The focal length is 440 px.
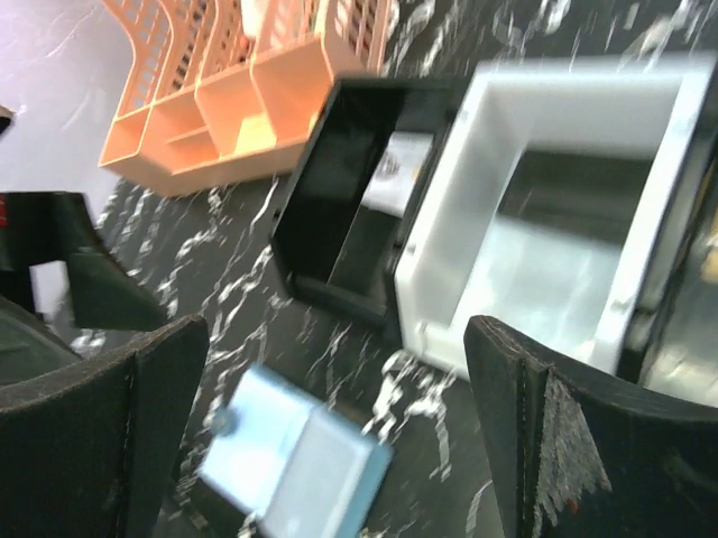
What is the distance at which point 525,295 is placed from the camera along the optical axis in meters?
0.29

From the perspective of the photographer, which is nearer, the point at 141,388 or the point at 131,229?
the point at 141,388

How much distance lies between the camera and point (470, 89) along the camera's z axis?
270 mm

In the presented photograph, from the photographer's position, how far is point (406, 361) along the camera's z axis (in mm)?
325

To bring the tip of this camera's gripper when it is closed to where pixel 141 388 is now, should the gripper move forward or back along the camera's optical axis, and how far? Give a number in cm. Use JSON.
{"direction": "back", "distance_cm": 5.0}

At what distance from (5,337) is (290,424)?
200 millimetres

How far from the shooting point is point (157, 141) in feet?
1.60

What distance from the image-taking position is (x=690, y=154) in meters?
0.20

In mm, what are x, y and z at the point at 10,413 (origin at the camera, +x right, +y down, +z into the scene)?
(-52, 21, 66)

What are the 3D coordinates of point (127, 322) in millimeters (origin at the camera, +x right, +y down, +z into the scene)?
(-168, 36, 317)

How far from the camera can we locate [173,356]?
0.12 m

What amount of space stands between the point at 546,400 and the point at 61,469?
89mm

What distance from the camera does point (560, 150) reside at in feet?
0.99

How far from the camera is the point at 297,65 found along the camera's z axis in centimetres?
39.4

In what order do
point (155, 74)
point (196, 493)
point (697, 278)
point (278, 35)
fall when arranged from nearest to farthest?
point (697, 278) → point (196, 493) → point (278, 35) → point (155, 74)

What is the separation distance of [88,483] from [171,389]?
0.04m

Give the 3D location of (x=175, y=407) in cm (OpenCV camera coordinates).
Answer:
(-5.0, 3.7, 11.9)

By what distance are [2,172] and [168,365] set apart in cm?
67.0

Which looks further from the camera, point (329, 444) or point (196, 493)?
point (196, 493)

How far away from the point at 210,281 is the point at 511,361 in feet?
1.38

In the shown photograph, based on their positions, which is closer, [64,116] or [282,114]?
[282,114]

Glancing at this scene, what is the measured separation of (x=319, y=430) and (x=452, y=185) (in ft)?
0.67

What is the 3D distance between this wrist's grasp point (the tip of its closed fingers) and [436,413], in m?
0.18

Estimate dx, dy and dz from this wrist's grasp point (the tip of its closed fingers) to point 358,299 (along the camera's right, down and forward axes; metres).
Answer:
(0.007, 0.002, 0.160)

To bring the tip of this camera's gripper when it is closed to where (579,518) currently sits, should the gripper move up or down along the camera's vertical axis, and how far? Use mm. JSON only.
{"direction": "down", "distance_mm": 28}

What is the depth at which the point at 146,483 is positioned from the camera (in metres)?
0.10

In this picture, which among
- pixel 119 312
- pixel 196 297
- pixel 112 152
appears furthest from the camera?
pixel 112 152
